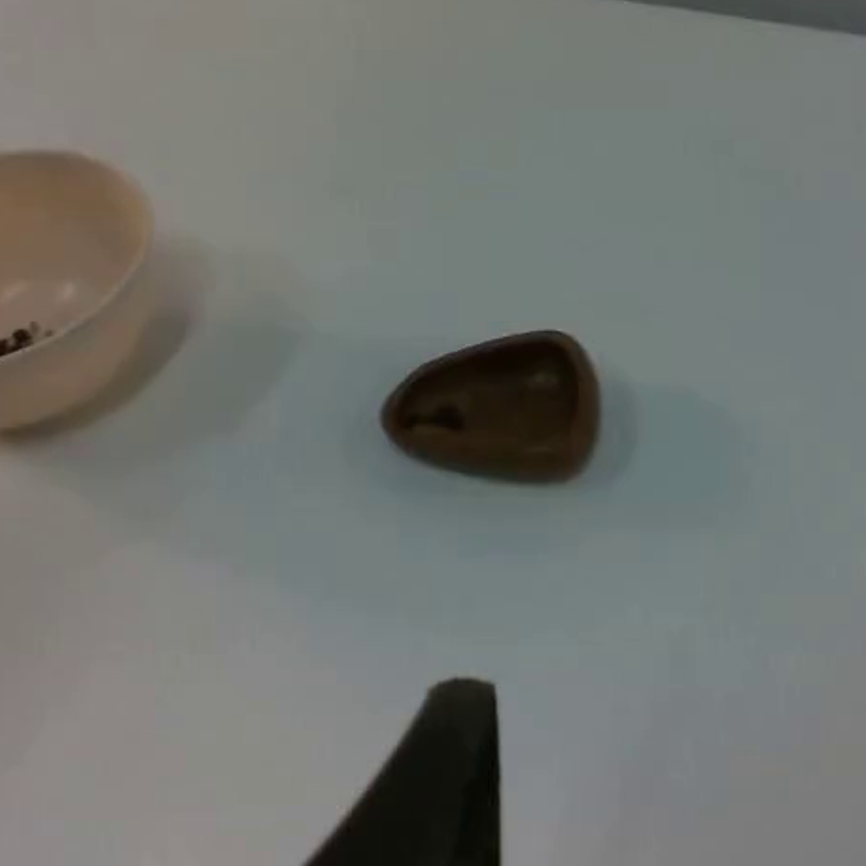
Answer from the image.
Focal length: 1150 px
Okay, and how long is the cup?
9.5 cm.
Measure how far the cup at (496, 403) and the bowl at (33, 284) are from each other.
24.8 cm.
